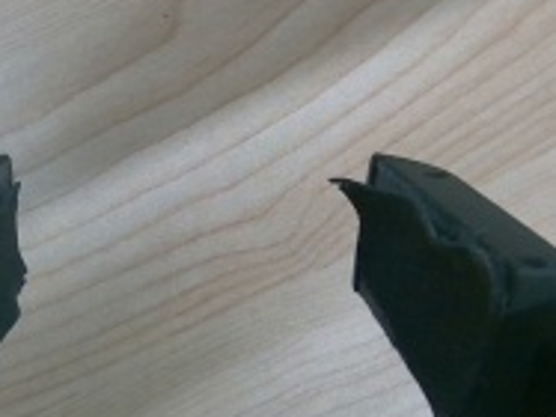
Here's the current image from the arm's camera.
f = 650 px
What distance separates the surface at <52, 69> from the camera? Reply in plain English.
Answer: Measured from the camera, the surface at <52, 69> is 16.4 cm away.
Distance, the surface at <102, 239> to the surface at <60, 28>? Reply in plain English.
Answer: The surface at <102, 239> and the surface at <60, 28> are 5.9 cm apart.
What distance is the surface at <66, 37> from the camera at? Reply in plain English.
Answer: The surface at <66, 37> is at a depth of 16.7 cm.
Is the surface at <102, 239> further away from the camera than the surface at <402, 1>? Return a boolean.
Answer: false
